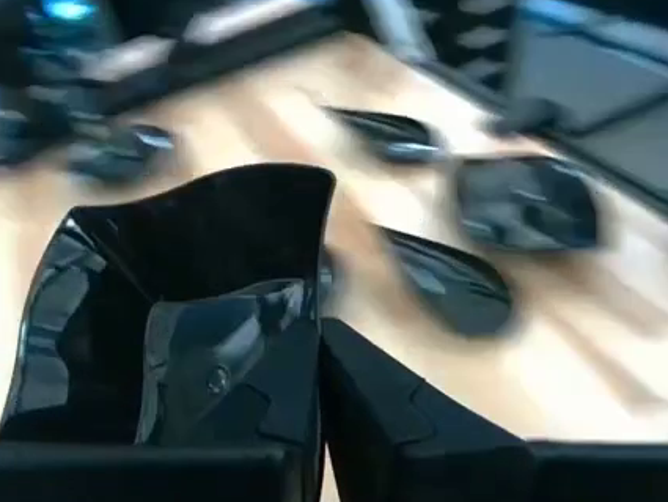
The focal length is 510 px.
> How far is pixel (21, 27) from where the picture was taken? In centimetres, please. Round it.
41 centimetres.
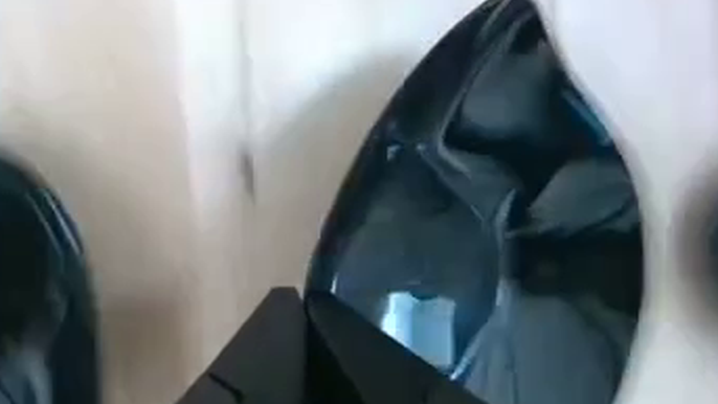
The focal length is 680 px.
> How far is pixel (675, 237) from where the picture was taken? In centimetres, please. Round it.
18 centimetres.
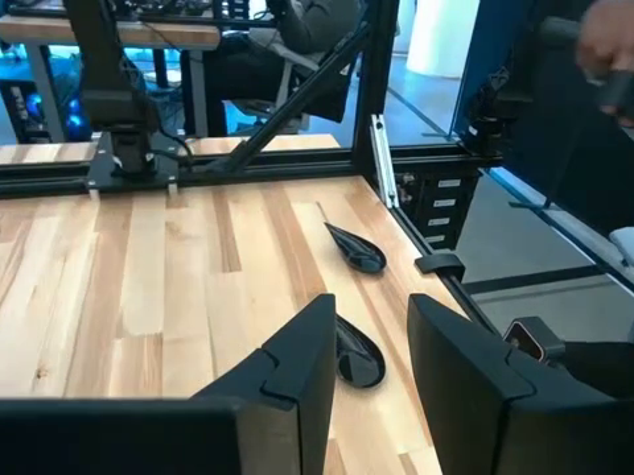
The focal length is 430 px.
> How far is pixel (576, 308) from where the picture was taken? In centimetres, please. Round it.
171 centimetres.
